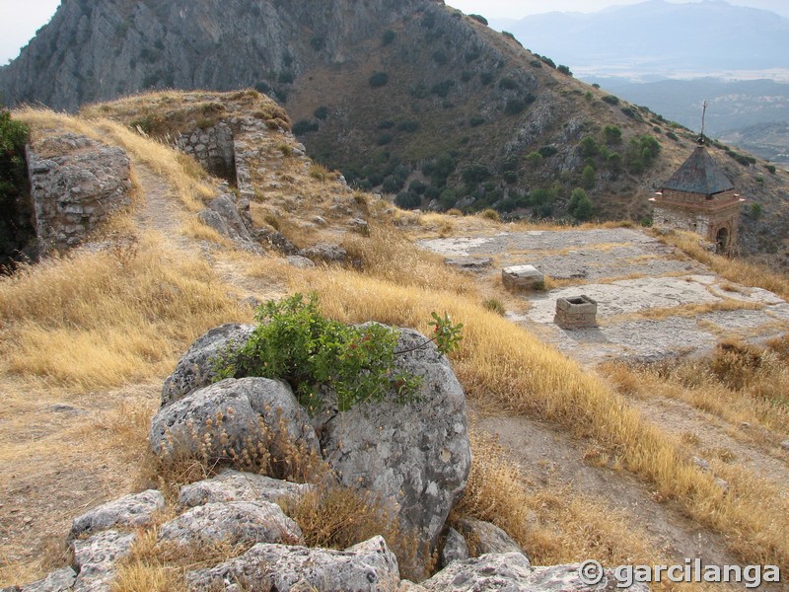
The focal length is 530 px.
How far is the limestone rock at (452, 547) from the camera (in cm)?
315.1
